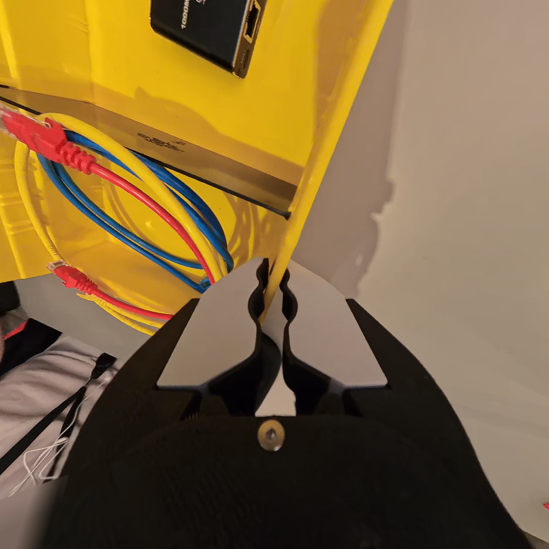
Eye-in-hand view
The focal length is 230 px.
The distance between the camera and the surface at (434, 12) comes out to 122 mm.
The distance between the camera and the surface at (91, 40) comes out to 167 mm.
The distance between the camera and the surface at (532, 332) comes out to 188 mm.
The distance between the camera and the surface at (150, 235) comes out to 234 mm.
